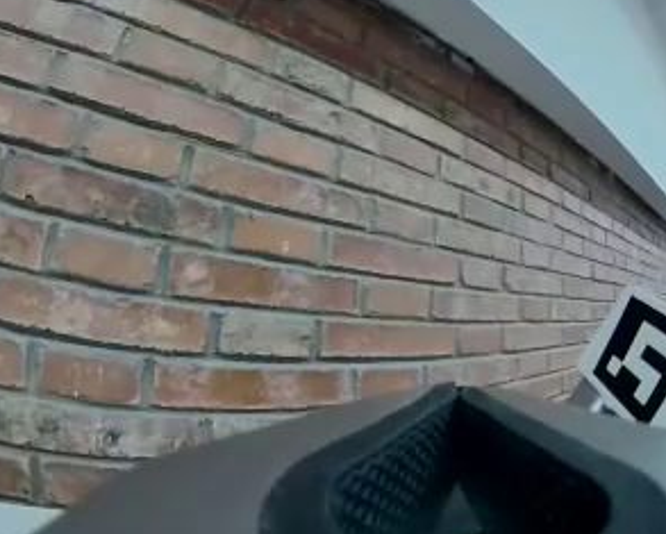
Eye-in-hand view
In camera coordinates, pixel [444, 78] has a depth of 566 mm.
Weighing pixel [385, 332] against pixel [469, 248] for camera distance, the nearer is pixel [385, 332].
Comparing how far pixel [346, 394] and pixel [162, 330] are from the camera, the farther is pixel [346, 394].
In camera coordinates, pixel [596, 294] has a depth of 816 mm.
The distance of pixel [444, 78] from pixel [596, 294] is about 775 mm.
The estimated depth of pixel [351, 153] from the camera is 483 mm.
Pixel [469, 248] and pixel [346, 394] sit about 323 mm from each other.
